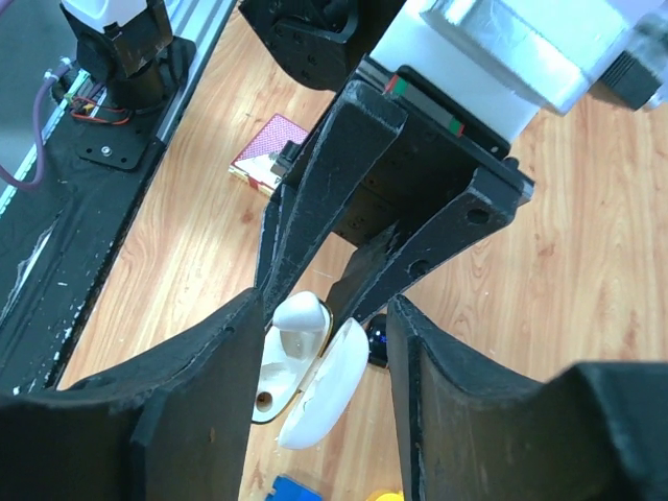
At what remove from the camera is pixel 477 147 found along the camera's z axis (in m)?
0.152

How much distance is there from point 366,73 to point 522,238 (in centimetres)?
44.0

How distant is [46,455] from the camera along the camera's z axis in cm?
4.5

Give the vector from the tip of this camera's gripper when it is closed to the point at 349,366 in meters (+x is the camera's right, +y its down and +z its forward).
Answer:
(0.009, 0.025, 0.013)

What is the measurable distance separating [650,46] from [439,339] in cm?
8.6

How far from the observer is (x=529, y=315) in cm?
49.6

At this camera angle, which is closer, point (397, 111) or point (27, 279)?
point (397, 111)

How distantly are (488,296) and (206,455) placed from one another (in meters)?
0.461

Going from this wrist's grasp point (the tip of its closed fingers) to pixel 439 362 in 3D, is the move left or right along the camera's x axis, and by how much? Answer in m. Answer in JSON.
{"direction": "right", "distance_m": 0.023}

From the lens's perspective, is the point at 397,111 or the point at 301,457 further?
the point at 301,457

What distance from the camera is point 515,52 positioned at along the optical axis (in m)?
0.102

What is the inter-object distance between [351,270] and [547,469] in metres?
0.173

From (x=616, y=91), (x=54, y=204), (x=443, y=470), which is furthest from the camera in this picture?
(x=54, y=204)

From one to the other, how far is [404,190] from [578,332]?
1.372 feet

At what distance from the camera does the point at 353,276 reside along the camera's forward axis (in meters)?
0.201

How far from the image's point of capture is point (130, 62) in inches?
16.84

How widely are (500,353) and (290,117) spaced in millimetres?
370

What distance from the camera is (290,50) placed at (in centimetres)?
24.7

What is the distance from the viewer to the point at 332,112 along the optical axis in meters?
0.143

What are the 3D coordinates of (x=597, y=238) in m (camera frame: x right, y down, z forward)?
(0.324, -0.015, 0.541)

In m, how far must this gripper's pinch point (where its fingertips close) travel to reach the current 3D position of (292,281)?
0.031

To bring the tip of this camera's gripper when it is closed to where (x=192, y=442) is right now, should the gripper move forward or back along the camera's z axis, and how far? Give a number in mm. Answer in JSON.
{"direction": "back", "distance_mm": 74}

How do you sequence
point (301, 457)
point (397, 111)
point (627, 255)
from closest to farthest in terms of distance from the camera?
point (397, 111)
point (301, 457)
point (627, 255)

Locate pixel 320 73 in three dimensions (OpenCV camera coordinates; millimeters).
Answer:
(-7, -98, 248)

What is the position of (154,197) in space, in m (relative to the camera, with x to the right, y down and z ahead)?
(-0.199, -0.059, 0.500)

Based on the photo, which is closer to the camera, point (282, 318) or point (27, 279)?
point (282, 318)

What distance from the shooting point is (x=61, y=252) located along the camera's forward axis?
0.465 m
